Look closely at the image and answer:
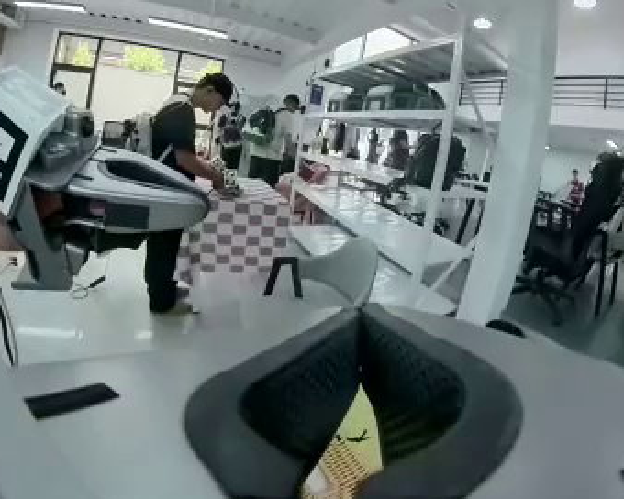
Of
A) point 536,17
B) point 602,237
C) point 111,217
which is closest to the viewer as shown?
point 111,217

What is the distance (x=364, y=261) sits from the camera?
119.5 cm

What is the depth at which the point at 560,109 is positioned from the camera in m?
4.293

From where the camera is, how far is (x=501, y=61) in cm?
116.7

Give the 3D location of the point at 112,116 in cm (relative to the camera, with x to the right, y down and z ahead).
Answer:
(-411.8, -233.7, 469.7)

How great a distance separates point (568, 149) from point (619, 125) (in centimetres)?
160.4

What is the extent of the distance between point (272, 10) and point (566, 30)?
680.7 cm

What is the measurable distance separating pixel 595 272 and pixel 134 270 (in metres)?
4.239

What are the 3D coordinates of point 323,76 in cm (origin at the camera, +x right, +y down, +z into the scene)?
(6.6, -165.4, 233.3)

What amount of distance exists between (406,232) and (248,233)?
1121mm

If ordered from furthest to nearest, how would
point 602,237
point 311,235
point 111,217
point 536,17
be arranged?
point 311,235 > point 602,237 > point 536,17 > point 111,217

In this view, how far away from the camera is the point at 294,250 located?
2.889 m

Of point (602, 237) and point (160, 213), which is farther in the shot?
point (602, 237)

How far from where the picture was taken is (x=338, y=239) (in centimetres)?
312.1

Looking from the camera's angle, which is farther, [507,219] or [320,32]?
[320,32]

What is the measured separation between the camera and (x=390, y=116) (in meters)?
1.526

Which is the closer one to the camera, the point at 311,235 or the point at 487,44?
the point at 487,44

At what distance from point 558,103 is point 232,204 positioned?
7414mm

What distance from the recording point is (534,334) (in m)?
1.385

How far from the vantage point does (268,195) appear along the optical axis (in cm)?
192.5

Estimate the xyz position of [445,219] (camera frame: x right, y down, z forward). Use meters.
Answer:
(1.817, -0.354, 3.544)

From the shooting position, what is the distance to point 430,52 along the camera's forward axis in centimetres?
122.5

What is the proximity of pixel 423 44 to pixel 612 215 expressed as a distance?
1820mm
